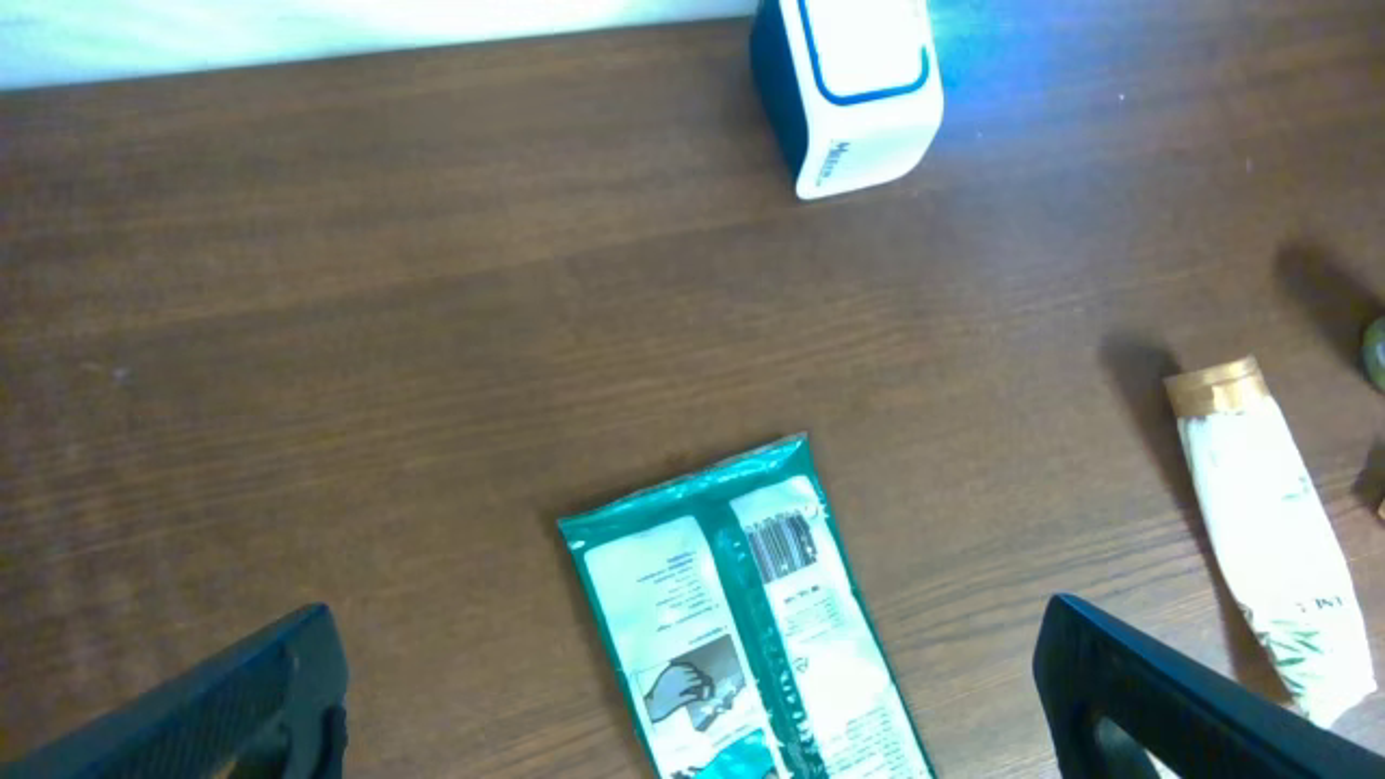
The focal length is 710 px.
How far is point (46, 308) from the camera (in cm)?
34.8
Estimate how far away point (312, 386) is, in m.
0.362
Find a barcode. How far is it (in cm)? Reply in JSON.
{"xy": [782, 539], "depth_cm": 36.8}
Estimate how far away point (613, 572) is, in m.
0.348
